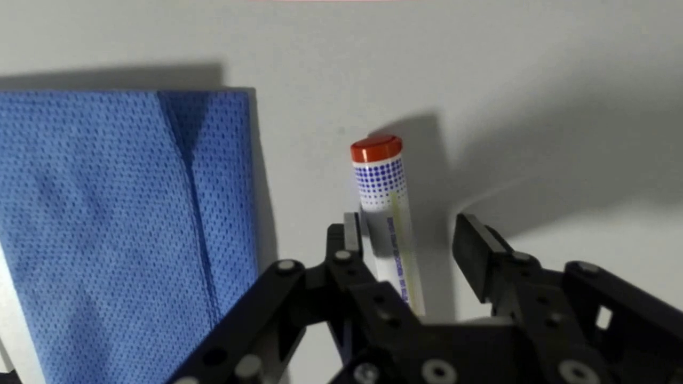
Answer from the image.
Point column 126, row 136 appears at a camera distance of 161 millimetres.
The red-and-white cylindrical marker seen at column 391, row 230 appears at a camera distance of 161 millimetres.
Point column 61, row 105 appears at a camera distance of 158 millimetres.
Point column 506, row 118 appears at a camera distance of 162 millimetres.
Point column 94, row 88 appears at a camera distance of 172 millimetres.
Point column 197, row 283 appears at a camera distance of 190 millimetres.
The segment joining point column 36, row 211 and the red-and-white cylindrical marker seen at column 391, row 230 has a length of 163 millimetres.
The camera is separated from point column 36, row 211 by 181 millimetres.
